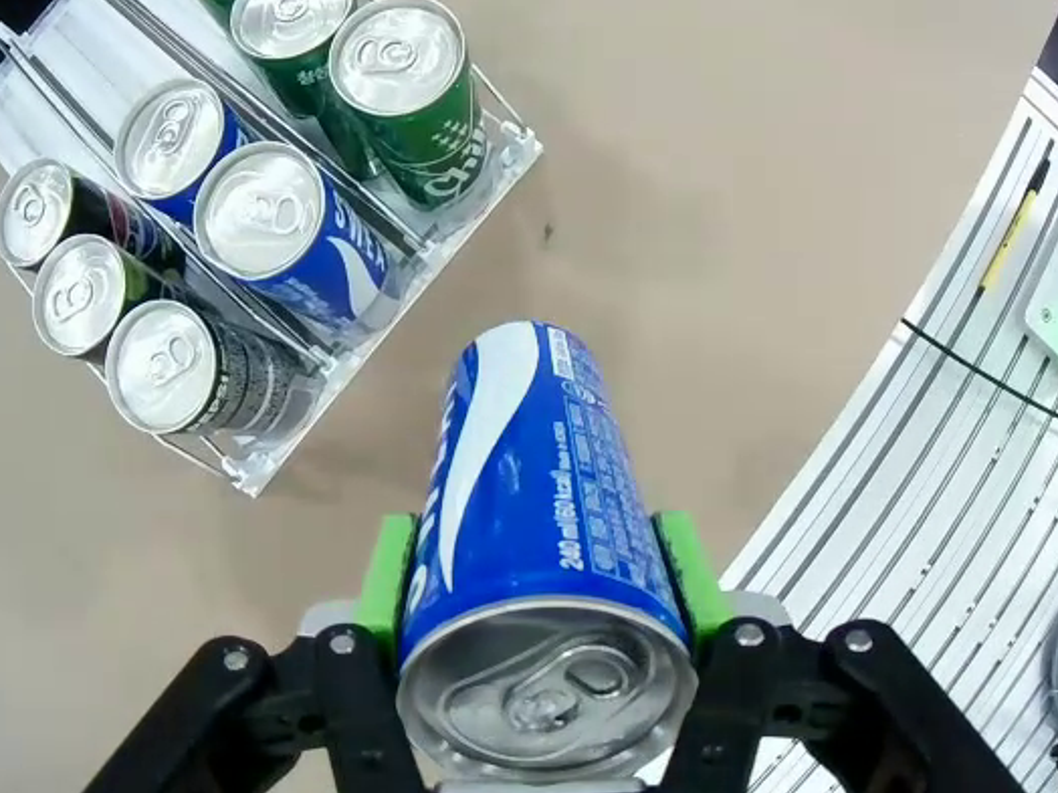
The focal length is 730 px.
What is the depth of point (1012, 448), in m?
0.498
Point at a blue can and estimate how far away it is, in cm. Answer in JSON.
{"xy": [178, 130], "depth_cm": 25.4}
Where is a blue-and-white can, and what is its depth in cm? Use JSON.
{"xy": [277, 227], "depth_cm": 24.7}
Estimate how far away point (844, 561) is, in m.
0.487
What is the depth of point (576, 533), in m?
0.113
